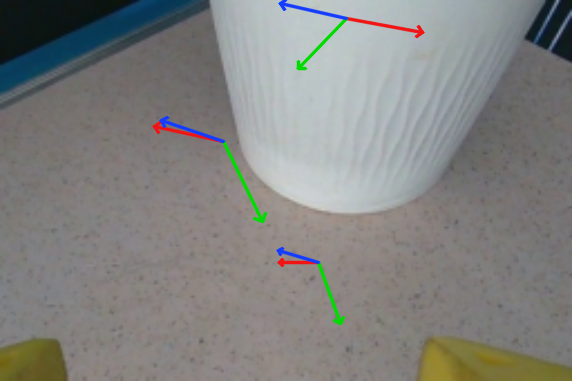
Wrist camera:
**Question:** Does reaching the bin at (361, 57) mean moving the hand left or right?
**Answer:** Right, no doubt.

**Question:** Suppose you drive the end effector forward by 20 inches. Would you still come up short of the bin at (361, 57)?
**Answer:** no

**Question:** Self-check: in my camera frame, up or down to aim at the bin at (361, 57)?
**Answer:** Shift up, then it points at the bin at (361, 57).

